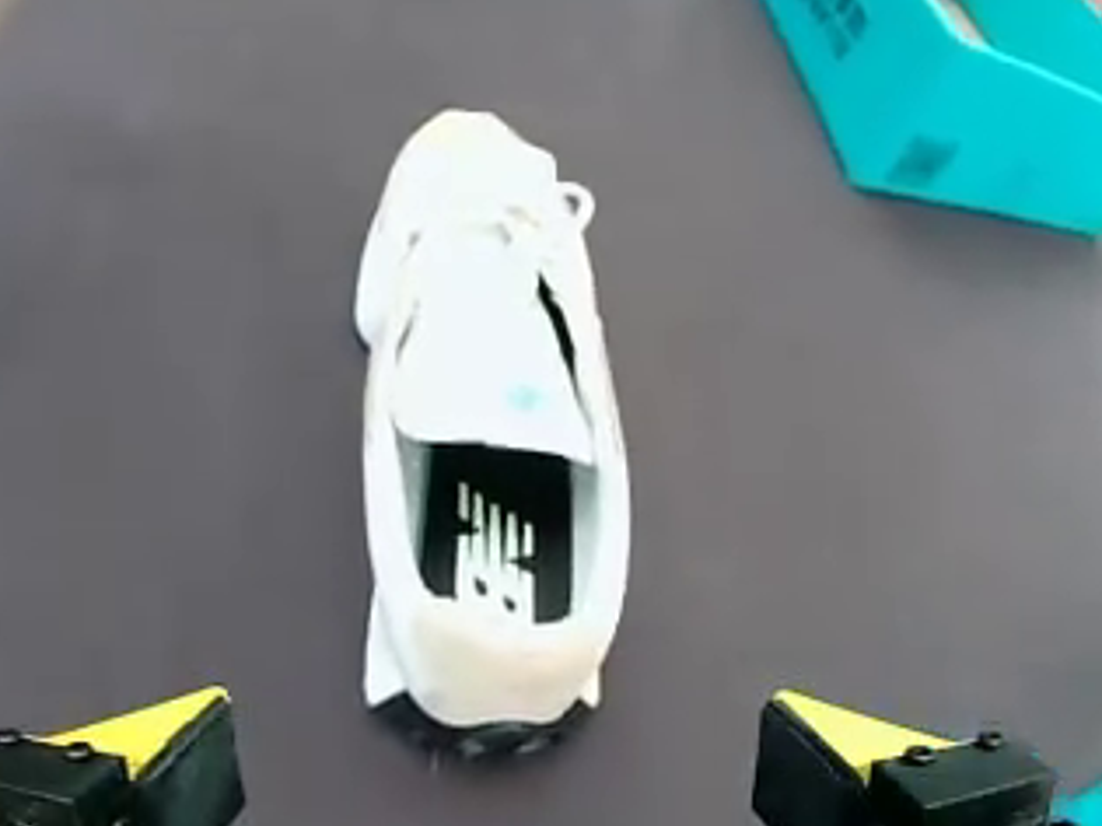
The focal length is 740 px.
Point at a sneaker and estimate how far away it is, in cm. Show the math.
Position in the image: (488, 400)
Endpoints: (360, 435), (619, 431)
Span in pixels = √((619 − 360)² + (435 − 431)²) = 259 px
True span ≈ 8.9 cm
Depth = focal length × true span ÷ span in pixels = 740 × 8.9 ÷ 259 = 25.4 cm
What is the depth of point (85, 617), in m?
0.280
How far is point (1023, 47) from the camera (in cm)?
52.0
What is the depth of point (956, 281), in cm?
42.1
